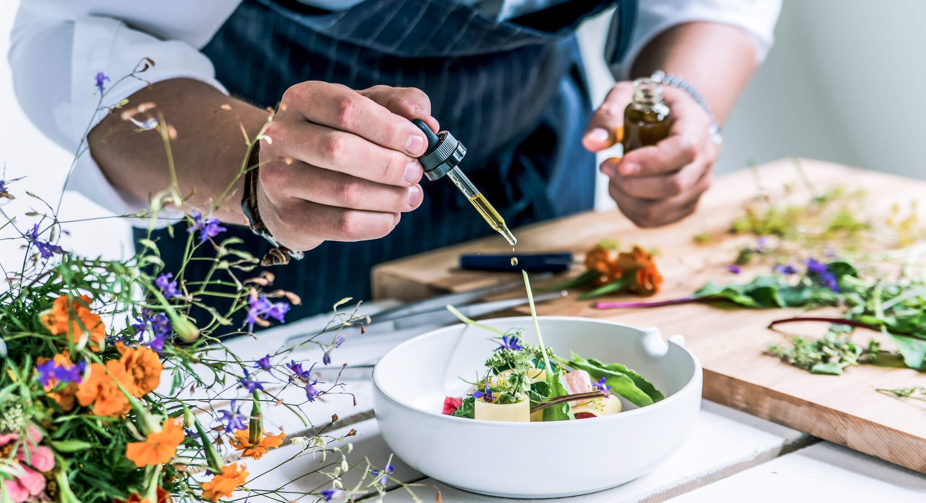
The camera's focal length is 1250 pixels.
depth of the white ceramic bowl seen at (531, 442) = 638 millimeters.
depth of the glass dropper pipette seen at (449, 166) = 707 millimeters.
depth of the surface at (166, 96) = 848 millimeters.
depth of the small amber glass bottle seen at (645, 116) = 942 millimeters.
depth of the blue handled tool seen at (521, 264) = 975 millimeters.
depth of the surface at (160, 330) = 591 millimeters.
